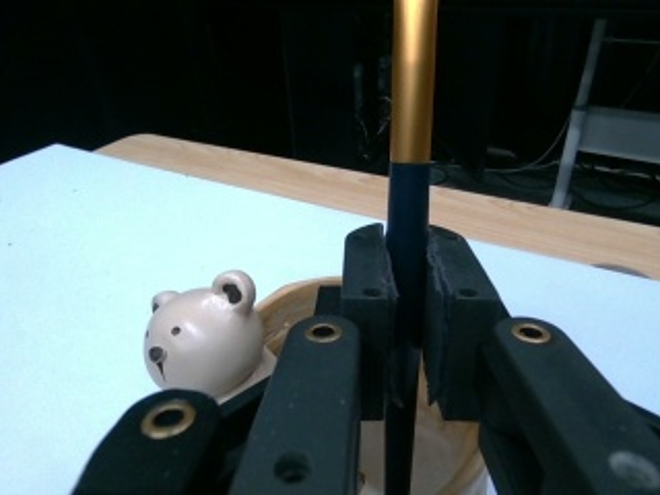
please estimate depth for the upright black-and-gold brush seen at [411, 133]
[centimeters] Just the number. 8.8
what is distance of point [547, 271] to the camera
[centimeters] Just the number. 25.2
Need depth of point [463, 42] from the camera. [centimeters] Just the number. 147.7
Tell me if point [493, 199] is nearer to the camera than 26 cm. No.
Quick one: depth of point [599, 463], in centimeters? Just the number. 4.4
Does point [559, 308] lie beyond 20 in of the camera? No.
